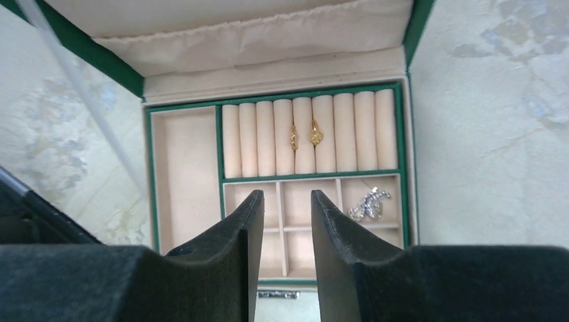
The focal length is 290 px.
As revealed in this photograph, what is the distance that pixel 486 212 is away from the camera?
10.41 inches

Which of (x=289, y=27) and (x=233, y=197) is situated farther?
(x=233, y=197)

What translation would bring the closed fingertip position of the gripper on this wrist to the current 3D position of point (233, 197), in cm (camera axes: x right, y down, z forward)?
(-4.7, 1.2, 10.2)

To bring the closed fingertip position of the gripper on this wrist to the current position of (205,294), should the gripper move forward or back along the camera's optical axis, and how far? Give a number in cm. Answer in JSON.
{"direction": "back", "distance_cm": 9.7}

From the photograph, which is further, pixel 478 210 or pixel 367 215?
pixel 478 210

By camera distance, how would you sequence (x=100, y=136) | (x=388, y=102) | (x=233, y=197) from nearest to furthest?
1. (x=388, y=102)
2. (x=233, y=197)
3. (x=100, y=136)

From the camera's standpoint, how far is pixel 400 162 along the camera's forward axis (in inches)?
8.71

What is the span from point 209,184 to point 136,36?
0.129 metres

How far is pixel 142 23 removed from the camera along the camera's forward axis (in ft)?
0.622

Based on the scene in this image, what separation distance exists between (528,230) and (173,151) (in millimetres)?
331

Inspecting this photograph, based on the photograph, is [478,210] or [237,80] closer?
[237,80]

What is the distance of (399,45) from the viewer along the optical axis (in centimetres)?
21.7

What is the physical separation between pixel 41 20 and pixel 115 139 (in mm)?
179

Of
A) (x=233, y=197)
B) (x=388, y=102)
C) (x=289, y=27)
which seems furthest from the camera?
(x=233, y=197)

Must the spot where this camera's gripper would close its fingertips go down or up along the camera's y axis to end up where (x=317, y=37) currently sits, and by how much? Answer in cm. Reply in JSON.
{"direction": "up", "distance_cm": 10.4}

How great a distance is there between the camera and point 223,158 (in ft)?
0.814

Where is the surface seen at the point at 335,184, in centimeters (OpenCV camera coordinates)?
(3.7, 1.6, 23.9)

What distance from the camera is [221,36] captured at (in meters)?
0.197

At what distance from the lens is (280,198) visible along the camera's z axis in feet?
0.788

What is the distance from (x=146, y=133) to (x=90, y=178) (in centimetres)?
14.1

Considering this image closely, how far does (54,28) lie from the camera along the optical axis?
175 mm

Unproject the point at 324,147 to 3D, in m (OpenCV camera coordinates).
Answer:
(0.027, -0.015, 0.233)

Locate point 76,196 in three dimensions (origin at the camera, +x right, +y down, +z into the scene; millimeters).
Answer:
(-252, 36, 340)

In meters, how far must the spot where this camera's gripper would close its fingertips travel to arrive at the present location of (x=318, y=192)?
0.018

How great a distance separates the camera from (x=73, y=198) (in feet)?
1.119

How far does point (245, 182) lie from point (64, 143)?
0.833 feet

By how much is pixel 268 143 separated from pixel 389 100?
101 millimetres
